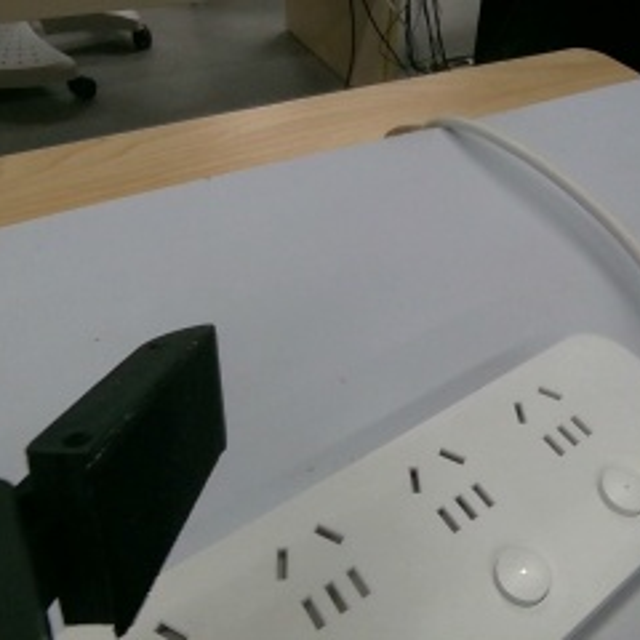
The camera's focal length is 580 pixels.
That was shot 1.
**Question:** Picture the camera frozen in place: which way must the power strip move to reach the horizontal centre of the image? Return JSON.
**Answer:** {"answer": "left"}

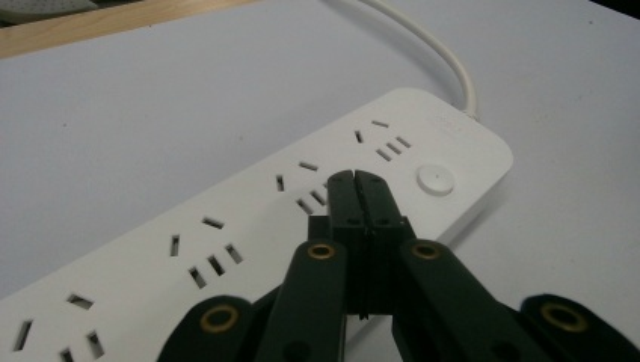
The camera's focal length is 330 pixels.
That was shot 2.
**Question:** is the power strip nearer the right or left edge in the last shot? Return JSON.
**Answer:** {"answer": "left"}

